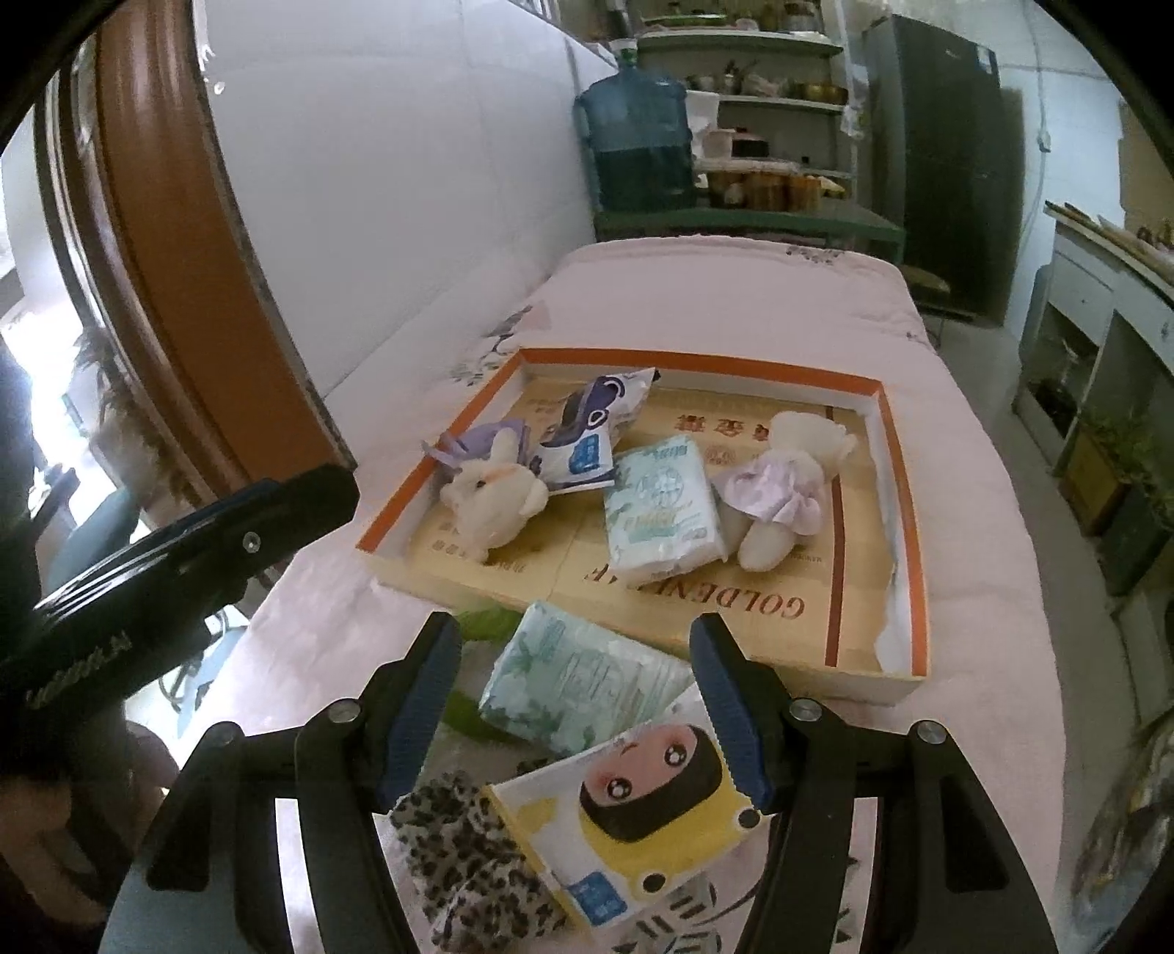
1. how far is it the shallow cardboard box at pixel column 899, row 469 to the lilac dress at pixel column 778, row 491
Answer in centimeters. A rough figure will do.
~9 cm
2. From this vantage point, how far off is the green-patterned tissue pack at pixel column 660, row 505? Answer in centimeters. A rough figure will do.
~22 cm
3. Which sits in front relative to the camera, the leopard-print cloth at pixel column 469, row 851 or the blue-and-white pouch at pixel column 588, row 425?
The leopard-print cloth
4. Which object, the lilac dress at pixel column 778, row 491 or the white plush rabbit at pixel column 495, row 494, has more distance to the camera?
The white plush rabbit
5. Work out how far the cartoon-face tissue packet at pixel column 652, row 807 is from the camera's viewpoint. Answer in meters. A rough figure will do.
~0.13 m
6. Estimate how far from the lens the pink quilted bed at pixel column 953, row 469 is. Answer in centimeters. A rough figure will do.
~25 cm
